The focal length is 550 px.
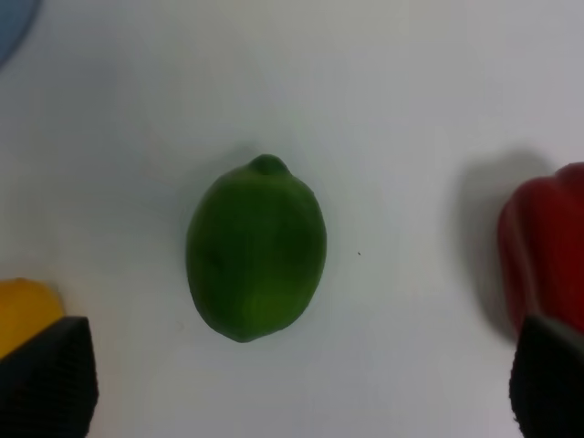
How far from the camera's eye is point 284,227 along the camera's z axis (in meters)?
0.226

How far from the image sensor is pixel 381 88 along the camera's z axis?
10.52 inches

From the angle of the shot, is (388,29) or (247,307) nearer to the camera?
(247,307)

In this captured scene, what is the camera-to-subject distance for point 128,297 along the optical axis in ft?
0.925

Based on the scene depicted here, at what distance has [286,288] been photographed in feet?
0.746

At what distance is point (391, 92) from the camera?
0.875 ft

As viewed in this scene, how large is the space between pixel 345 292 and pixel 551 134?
120 mm

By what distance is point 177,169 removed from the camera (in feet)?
0.917

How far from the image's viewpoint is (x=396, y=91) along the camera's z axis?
266 mm

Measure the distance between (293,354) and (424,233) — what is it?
8.7 centimetres

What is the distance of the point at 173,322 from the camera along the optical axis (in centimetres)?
27.9

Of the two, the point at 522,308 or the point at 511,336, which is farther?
the point at 511,336

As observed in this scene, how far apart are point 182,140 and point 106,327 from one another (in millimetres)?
103

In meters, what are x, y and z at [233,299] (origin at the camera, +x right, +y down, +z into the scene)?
(-0.023, 0.031, 0.220)

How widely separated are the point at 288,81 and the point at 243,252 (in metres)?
0.100

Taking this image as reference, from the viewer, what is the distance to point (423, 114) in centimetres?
26.5

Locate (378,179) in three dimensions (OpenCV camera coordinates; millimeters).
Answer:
(43, -21, 267)

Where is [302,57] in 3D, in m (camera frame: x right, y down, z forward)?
(0.006, -0.081, 0.272)

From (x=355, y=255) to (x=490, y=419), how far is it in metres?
0.098

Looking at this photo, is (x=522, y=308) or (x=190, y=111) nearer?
(x=522, y=308)

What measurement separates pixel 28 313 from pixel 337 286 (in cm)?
14.9
